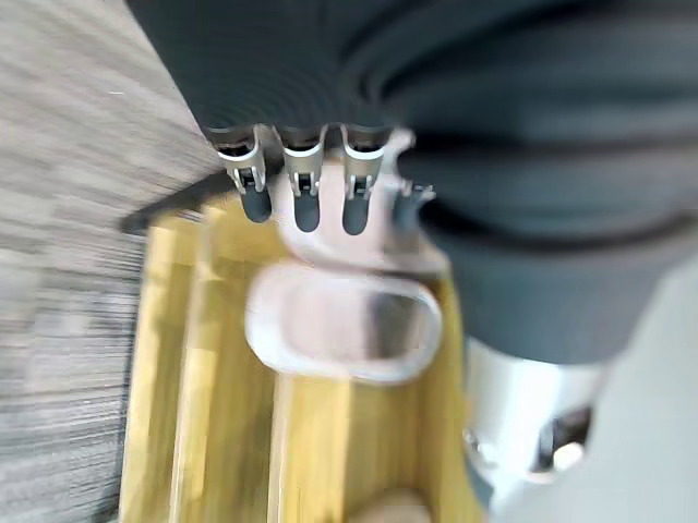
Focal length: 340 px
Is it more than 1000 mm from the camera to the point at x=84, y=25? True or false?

False

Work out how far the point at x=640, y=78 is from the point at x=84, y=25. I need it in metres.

0.753 m

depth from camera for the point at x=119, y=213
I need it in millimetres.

555 mm

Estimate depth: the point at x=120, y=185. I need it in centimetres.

55.5 cm

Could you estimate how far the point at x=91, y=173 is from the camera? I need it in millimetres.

527 mm

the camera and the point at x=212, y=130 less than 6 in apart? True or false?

True

